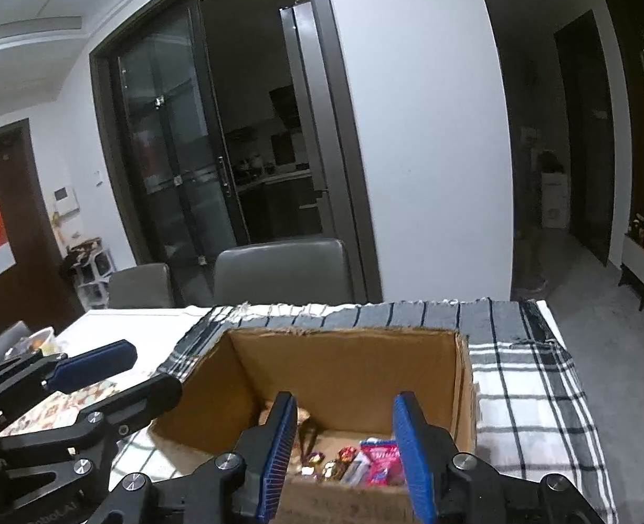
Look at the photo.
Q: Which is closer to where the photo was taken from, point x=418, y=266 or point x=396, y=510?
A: Point x=396, y=510 is nearer.
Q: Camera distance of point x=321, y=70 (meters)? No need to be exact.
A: 1.2 meters, roughly.
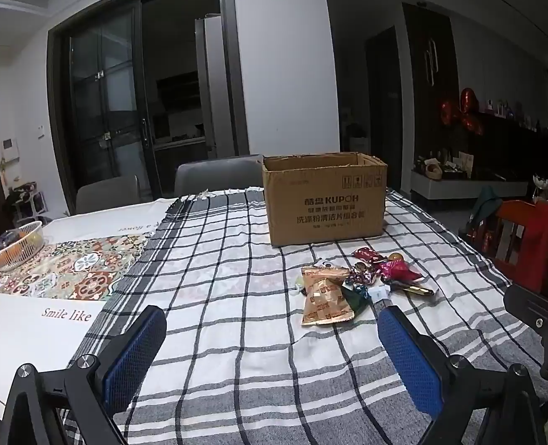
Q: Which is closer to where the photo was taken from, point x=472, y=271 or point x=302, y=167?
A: Point x=472, y=271 is nearer.
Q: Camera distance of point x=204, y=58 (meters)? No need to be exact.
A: 1.5 meters, roughly.
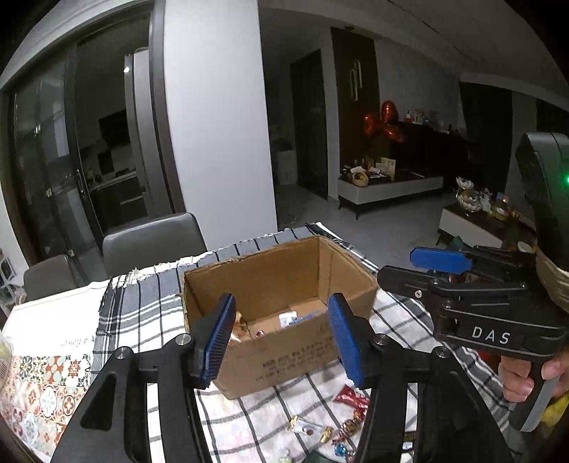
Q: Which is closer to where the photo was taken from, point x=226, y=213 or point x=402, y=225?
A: Point x=226, y=213 is nearer.
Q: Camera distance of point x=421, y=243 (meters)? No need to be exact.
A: 1.8 meters, roughly.
